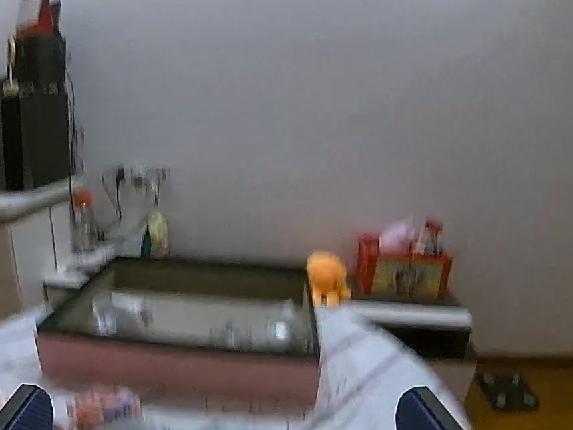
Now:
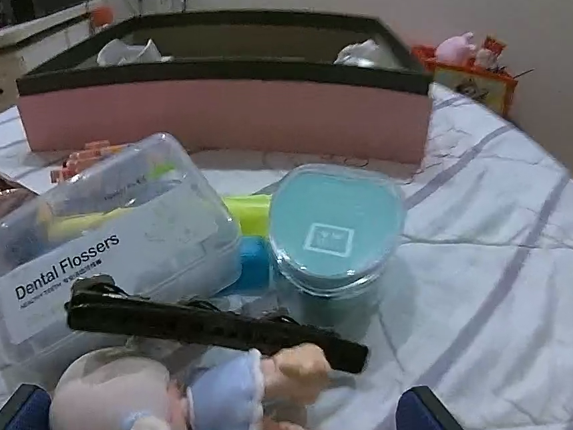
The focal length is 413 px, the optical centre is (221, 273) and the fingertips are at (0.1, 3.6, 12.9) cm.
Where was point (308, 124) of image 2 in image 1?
[235, 383]
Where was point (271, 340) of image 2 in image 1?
out of view
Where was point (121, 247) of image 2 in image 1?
out of view
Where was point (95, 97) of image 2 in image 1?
[93, 352]
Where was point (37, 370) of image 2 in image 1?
out of view
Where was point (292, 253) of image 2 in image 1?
out of view
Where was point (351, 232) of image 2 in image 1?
out of view
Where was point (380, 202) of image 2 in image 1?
out of view
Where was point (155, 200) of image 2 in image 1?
out of view
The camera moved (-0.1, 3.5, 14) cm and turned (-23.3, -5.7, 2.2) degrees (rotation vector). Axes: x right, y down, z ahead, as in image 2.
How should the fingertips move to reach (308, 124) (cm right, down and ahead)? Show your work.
Same point in image 1: (235, 383)
Lens distortion: too large to triangulate
Estimated depth: about 22.9 cm
Right of the camera: about 5.2 cm
Down from the camera: about -8.8 cm
From the fingertips = (right, down, depth) - fingertips = (5.2, -8.8, 22.9) - (0.1, 3.6, 12.9) = (5.1, -12.4, 10.0) cm
Would closing now pinch that exact spot? no
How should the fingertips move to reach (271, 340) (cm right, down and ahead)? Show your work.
Same point in image 1: out of view, so can't triangulate
Estimated depth: about 11.4 cm
Right of the camera = (x - centre x) * depth / focal length = (271 - 221) * 11.4 / 413 = 1.4 cm
Down from the camera = (y - centre y) * depth / focal length = (340 - 273) * 11.4 / 413 = 1.8 cm
From the fingertips = (right, down, depth) - fingertips = (1.4, 1.8, 11.4) - (0.1, 3.6, 12.9) = (1.3, -1.8, -1.5) cm
Would closing now pinch that exact spot? no
